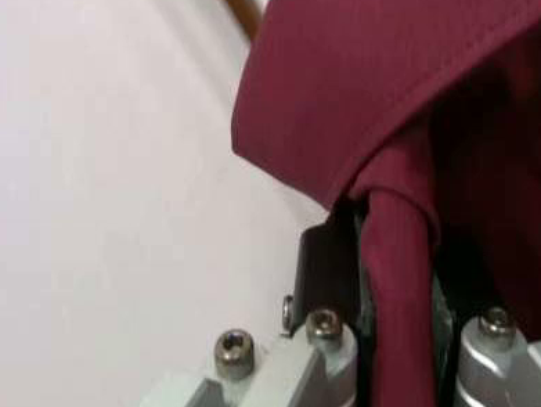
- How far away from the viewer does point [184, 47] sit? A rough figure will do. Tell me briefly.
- Point [184, 47] has a depth from the camera of 82 cm.
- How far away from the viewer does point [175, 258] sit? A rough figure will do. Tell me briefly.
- Point [175, 258] has a depth from the camera of 69 cm.
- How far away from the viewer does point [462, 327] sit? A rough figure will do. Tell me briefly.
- Point [462, 327] has a depth from the camera of 9 cm.
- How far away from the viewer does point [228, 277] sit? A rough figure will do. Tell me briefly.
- Point [228, 277] has a depth from the camera of 75 cm.
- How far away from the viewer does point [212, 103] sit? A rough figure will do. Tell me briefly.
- Point [212, 103] has a depth from the camera of 84 cm.
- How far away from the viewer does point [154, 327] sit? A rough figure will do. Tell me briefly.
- Point [154, 327] has a depth from the camera of 63 cm.
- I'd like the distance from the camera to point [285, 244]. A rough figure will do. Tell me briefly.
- From the viewpoint of this photo, point [285, 244] is 89 cm away.
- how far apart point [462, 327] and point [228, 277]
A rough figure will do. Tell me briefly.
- The segment joining point [462, 327] and point [228, 277] has a length of 67 cm.
